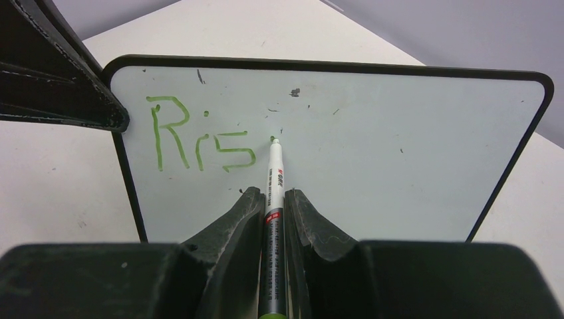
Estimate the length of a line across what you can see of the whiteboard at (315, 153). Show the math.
Actual size ≈ 29.8 cm
Edges: (117, 148), (516, 159)
Size in the image = √((516 - 117)² + (159 - 148)²) = 399 px
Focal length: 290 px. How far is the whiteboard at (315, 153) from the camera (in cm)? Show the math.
Depth = focal length · actual size / size in the image = 290 · 29.8 / 399 = 21.7 cm
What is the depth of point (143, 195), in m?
0.209
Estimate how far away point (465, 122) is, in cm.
20.5
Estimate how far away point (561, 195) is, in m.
0.398
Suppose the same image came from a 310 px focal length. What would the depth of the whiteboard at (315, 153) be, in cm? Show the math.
Depth = focal length · actual size / size in the image = 310 · 29.8 / 399 = 23.2 cm
